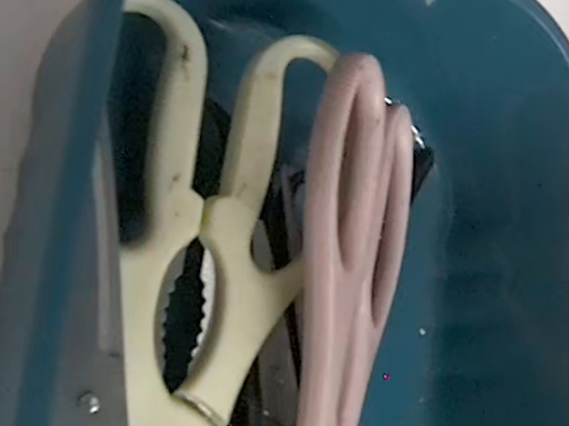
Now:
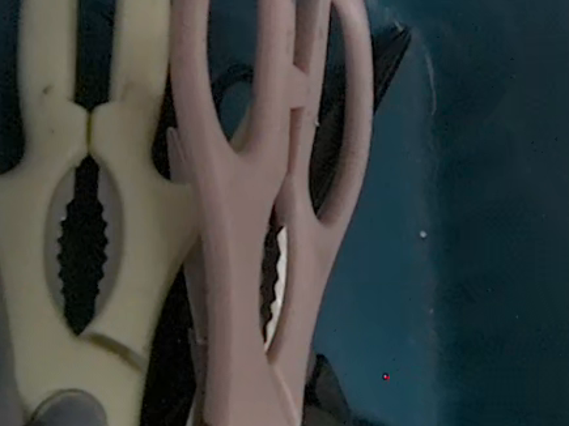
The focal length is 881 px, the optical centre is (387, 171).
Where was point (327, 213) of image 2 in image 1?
[376, 314]
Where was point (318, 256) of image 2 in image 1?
[368, 351]
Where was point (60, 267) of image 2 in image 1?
[165, 334]
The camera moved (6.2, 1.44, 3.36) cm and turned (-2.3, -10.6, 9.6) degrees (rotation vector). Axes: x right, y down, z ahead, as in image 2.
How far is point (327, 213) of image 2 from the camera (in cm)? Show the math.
Same point in image 1: (376, 314)
Lens distortion: small, but non-square pixels can throw off triangulation
Depth ≈ 21.6 cm
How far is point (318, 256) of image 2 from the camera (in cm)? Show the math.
Same point in image 1: (368, 351)
Lens distortion: small, but non-square pixels can throw off triangulation
Depth ≈ 20.4 cm
